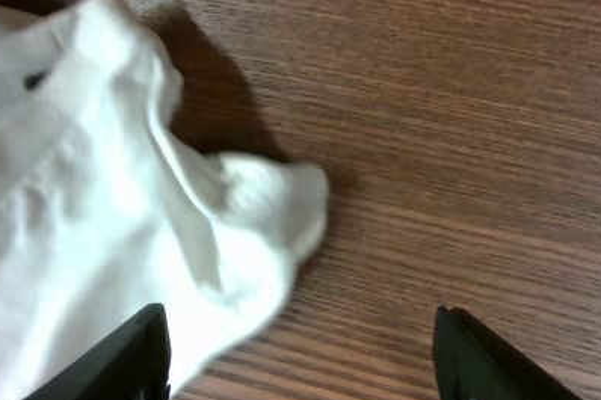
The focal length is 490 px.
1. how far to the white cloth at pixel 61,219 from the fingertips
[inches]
About 3.6 inches.
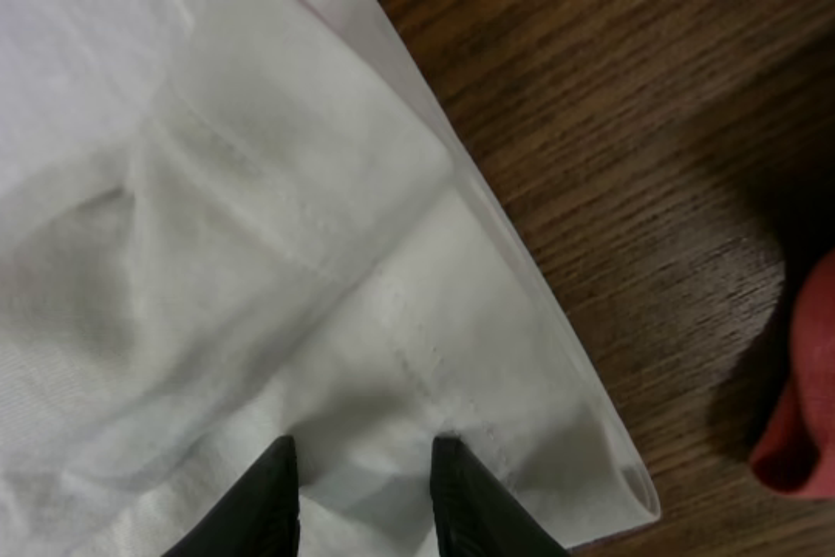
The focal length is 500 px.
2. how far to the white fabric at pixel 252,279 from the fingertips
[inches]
About 1.6 inches.
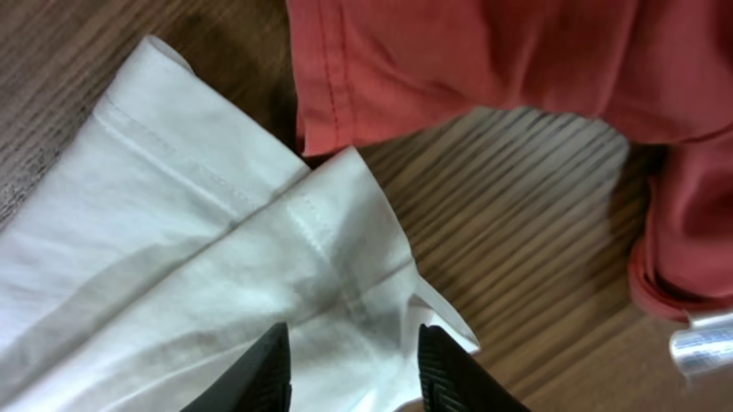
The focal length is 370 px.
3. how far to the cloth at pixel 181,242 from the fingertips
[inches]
About 2.5 inches.
